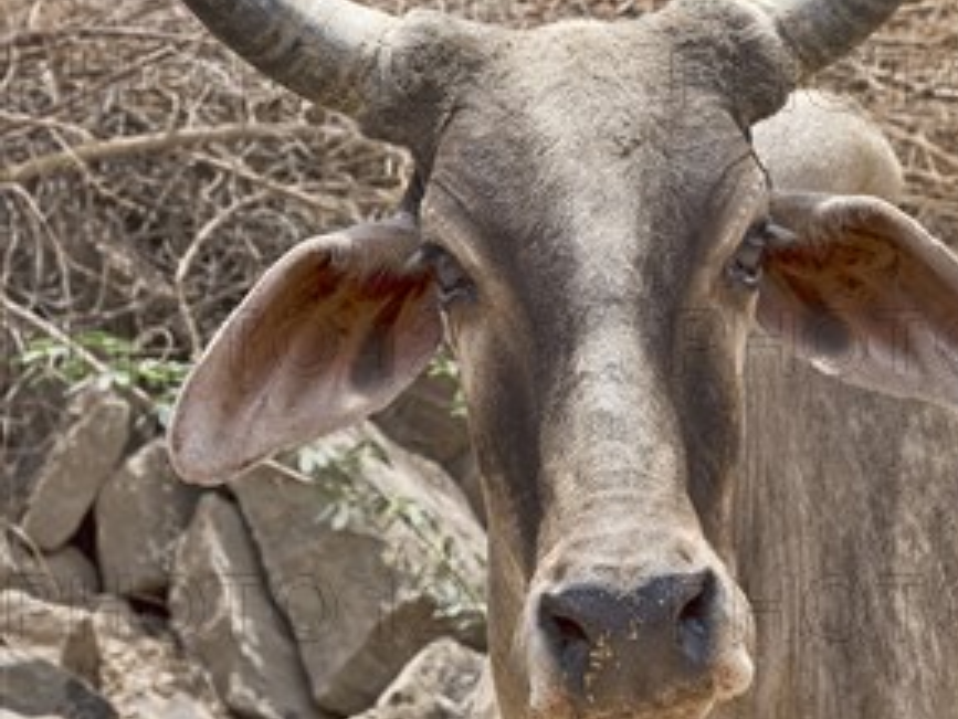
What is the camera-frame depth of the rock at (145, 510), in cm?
590.6
